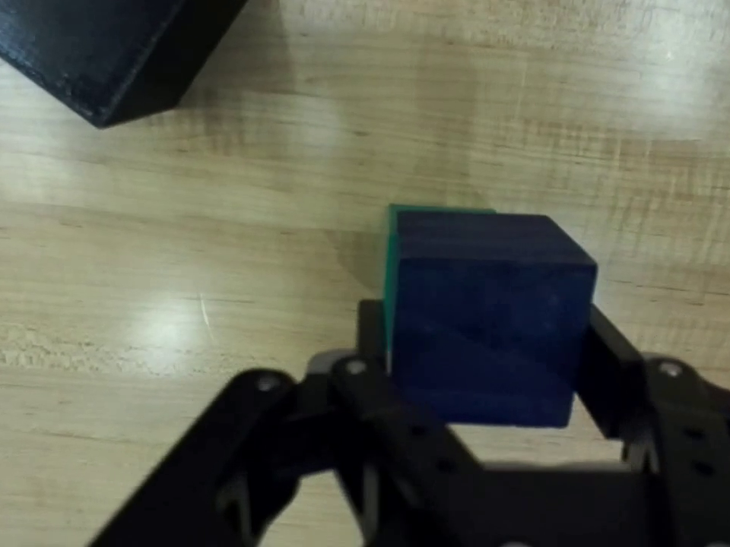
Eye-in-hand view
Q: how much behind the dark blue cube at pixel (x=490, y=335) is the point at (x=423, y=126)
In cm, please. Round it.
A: 7
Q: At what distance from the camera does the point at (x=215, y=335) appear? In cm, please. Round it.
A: 25
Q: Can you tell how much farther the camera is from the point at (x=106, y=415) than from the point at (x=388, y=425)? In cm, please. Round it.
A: 17
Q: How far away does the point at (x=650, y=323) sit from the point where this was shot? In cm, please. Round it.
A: 25
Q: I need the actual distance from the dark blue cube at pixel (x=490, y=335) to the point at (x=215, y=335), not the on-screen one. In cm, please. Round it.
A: 15
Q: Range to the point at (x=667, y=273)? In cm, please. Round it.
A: 24
